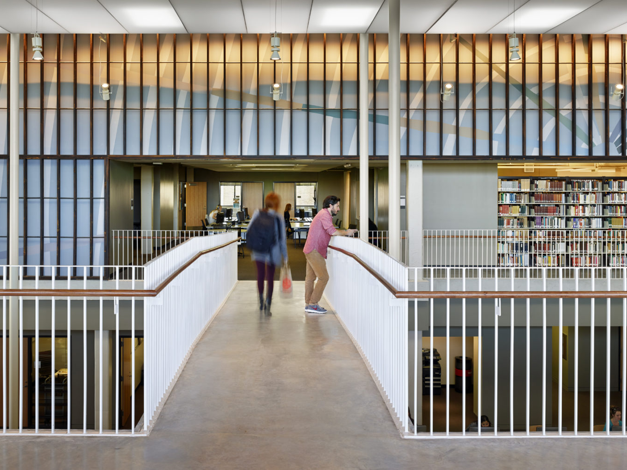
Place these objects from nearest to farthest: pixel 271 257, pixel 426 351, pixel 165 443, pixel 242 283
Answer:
1. pixel 165 443
2. pixel 271 257
3. pixel 242 283
4. pixel 426 351

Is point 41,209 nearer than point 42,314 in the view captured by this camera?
No

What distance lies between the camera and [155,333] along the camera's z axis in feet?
12.7

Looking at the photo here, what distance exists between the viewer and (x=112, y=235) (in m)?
13.7

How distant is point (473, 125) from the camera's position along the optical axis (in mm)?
13279

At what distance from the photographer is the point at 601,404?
11998mm

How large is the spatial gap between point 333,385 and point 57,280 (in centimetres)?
944

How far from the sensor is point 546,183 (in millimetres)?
13820

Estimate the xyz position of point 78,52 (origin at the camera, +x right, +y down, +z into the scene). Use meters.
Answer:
(-4.80, -3.73, 13.19)

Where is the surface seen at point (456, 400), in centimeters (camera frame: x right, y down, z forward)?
(293, 337, 1318)

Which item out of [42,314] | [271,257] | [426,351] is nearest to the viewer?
[271,257]

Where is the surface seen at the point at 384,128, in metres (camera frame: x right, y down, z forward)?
(1.47, -2.19, 13.31)

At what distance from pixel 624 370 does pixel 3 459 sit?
128 inches

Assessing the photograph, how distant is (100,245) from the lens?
531 inches

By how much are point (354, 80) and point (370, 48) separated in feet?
2.35

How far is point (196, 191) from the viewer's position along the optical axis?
23545mm

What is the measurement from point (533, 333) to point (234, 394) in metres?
7.68

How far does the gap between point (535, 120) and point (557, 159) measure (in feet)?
2.98

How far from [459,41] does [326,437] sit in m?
11.3

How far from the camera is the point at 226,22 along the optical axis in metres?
12.2

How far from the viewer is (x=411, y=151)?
1335 cm

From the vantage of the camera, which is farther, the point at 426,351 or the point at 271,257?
the point at 426,351
